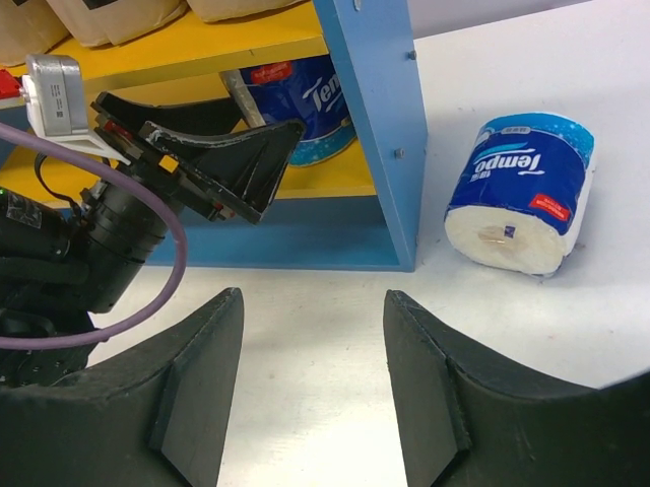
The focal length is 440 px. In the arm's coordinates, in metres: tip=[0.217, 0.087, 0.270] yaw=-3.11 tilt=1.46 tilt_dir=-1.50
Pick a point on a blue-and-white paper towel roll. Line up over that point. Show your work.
Blue-and-white paper towel roll: at (522, 188)
Spot straight below the gripper: (417, 434)
Error right in the image ≈ 0.114 m
Error up in the image ≈ 0.158 m
Image right, in the arm's axes = (cos(yaw), sin(yaw)) = (cos(-3.11), sin(-3.11)) = (-1.000, -0.032)
Image up, in the arm's axes = (-sin(yaw), cos(yaw)) = (0.032, -1.000)
Move = error right * image right + error up * image up = 0.114 * (-1.000, -0.032) + 0.158 * (0.032, -1.000) = (-0.109, -0.162) m
New position = tip + move = (0.217, 0.087) + (-0.109, -0.162) = (0.108, -0.075) m
Length of the move = sqrt((-0.109)^2 + (-0.162)^2) = 0.195 m
Lined up to begin with (within 0.02 m)? 0.195 >= 0.02, so no
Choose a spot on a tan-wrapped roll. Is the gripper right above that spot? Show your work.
Tan-wrapped roll: at (14, 27)
Spot straight below the gripper: (417, 434)
Error right in the image ≈ -0.231 m
Error up in the image ≈ 0.246 m
Image right, in the arm's axes = (cos(yaw), sin(yaw)) = (cos(-3.11), sin(-3.11)) = (-1.000, -0.032)
Image up, in the arm's axes = (-sin(yaw), cos(yaw)) = (0.032, -1.000)
Move = error right * image right + error up * image up = -0.231 * (-1.000, -0.032) + 0.246 * (0.032, -1.000) = (0.239, -0.239) m
New position = tip + move = (0.217, 0.087) + (0.239, -0.239) = (0.456, -0.152) m
Length of the move = sqrt(0.239^2 + (-0.239)^2) = 0.338 m
Lined up (within 0.02 m)? 0.338 >= 0.02, so no
